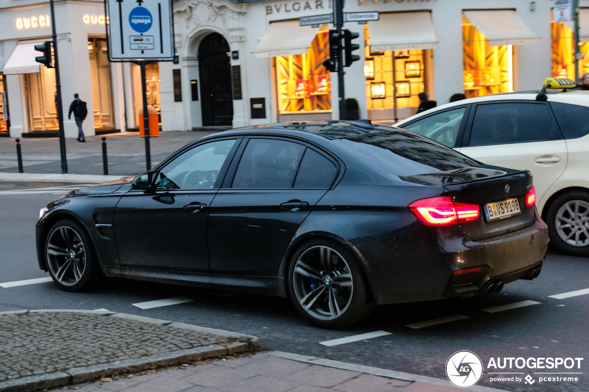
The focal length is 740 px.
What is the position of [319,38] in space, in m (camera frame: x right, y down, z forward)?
(0.93, -5.93, 27.66)

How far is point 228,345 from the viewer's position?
457cm

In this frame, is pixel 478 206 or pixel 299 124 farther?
pixel 299 124

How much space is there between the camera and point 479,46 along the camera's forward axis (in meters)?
27.5

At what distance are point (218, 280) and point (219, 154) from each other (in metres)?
1.04

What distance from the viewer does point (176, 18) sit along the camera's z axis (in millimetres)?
30031

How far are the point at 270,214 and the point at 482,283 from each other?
63.3 inches

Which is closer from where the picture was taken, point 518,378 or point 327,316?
point 518,378

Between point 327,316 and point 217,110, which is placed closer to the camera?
point 327,316

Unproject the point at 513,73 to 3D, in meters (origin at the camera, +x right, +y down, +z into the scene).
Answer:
(8.37, -4.67, 28.08)

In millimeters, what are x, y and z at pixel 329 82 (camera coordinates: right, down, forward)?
(1323, -4289, 27656)

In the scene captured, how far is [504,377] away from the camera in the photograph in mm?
4223

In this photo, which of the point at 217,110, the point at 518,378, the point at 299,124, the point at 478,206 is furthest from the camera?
the point at 217,110

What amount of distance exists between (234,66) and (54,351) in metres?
25.1

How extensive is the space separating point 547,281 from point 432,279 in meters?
2.24

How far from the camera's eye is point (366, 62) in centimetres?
2714

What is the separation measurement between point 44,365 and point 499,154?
17.7ft

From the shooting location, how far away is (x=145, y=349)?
14.8 ft

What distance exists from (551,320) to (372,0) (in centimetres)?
2277

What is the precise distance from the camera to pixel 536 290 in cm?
631

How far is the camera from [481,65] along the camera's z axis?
27.7 m

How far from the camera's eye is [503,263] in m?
5.09

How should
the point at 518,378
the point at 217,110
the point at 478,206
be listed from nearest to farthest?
the point at 518,378 < the point at 478,206 < the point at 217,110
